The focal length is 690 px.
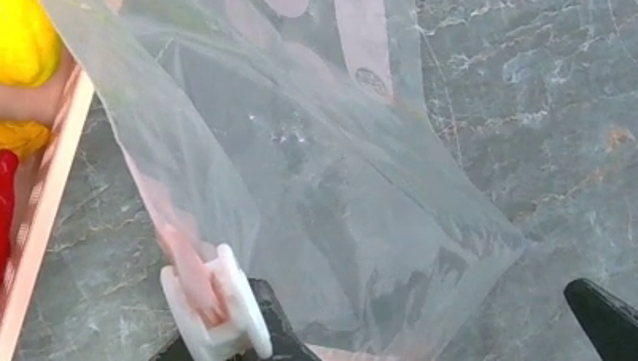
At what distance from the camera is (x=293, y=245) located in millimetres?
313

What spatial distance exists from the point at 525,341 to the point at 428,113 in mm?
133

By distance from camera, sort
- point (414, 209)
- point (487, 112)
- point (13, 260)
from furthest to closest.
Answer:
point (487, 112)
point (414, 209)
point (13, 260)

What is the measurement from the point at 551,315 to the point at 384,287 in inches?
4.22

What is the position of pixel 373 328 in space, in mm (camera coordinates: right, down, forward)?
(25, 72, 334)

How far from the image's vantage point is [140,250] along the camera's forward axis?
0.969 ft

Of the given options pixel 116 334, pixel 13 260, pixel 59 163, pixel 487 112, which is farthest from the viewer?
pixel 487 112

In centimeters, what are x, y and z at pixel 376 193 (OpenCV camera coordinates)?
(2.7, 0.6, 33.7)

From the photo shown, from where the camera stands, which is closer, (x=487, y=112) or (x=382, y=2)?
(x=382, y=2)

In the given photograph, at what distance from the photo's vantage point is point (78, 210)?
11.22 inches

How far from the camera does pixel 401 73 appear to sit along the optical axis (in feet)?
1.156

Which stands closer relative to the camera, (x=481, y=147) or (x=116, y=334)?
(x=116, y=334)

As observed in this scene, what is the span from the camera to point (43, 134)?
0.261m

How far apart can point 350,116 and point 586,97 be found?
0.148m

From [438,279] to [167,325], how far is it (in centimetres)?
13.8

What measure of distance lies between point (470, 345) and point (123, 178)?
0.196 metres

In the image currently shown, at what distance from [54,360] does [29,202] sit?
76 millimetres

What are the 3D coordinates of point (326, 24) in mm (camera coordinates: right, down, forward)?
(3, -74, 336)

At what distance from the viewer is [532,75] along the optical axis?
15.17 inches

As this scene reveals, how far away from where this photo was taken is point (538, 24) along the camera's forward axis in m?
0.389

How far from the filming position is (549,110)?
389 millimetres

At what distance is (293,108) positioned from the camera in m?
0.320

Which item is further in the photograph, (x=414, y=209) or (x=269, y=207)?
(x=414, y=209)
